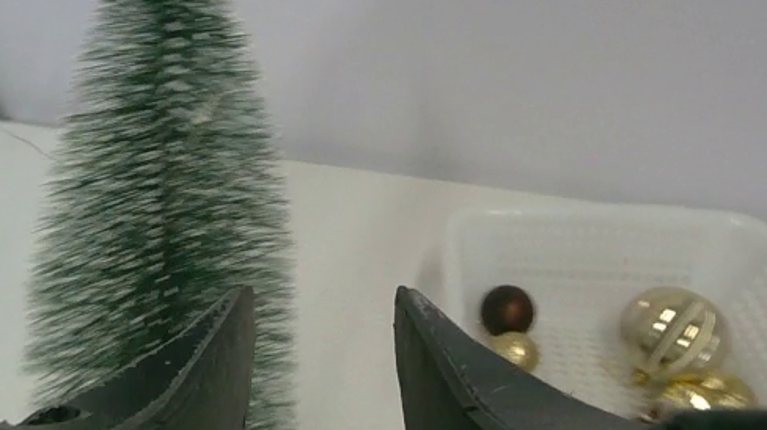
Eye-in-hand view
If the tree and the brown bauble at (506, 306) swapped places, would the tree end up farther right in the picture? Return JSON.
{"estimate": "yes"}
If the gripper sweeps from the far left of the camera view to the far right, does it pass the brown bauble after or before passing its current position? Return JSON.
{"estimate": "after"}
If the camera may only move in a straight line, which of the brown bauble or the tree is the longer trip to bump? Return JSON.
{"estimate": "the brown bauble"}
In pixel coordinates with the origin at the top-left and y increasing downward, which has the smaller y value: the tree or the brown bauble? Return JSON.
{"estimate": "the tree"}
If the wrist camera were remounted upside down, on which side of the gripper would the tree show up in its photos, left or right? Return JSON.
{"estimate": "right"}
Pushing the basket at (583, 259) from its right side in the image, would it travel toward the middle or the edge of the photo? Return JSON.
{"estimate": "the middle"}
